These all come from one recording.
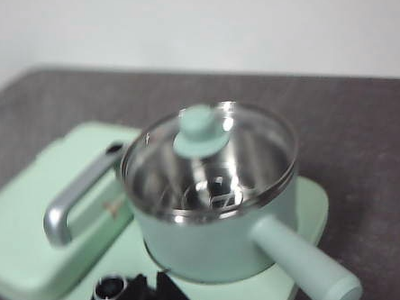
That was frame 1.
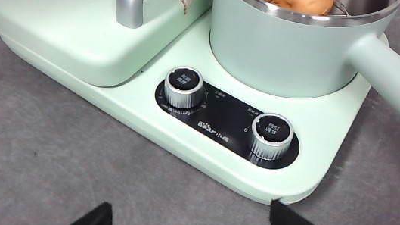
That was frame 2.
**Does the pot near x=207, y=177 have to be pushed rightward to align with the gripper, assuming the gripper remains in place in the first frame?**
nope

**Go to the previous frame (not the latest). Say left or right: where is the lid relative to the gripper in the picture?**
right

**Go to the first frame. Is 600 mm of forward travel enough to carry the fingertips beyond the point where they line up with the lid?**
yep

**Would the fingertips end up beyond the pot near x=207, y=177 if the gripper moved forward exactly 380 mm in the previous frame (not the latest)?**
yep

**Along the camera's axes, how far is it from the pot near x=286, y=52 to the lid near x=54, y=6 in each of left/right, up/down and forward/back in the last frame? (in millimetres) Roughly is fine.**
left: 202 mm; up: 53 mm; forward: 45 mm

